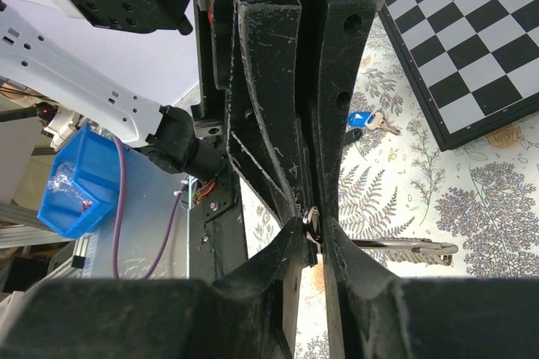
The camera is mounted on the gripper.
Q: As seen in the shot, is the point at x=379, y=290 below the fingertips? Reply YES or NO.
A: YES
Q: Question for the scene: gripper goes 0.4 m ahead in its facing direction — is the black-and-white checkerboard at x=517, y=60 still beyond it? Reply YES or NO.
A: NO
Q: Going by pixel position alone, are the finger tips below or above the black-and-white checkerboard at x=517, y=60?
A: below
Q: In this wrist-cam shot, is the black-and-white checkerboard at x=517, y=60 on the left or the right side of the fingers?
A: right
